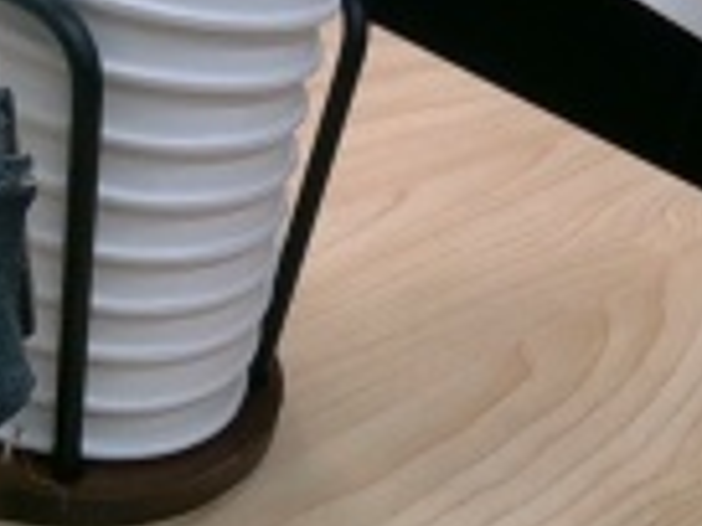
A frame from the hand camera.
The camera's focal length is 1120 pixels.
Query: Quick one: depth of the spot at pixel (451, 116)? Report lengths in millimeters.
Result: Depth: 557 mm.
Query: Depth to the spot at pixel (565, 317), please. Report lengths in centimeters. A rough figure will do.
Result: The spot at pixel (565, 317) sits about 41 cm away.
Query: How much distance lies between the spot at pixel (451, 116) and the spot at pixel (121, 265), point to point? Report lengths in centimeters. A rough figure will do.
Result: 33 cm or so.
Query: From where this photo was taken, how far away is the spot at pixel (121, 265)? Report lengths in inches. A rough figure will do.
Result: It's about 10 in away.
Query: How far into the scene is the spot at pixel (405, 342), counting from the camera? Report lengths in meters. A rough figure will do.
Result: About 0.37 m from the camera.
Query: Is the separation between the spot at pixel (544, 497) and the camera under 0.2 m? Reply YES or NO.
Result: NO
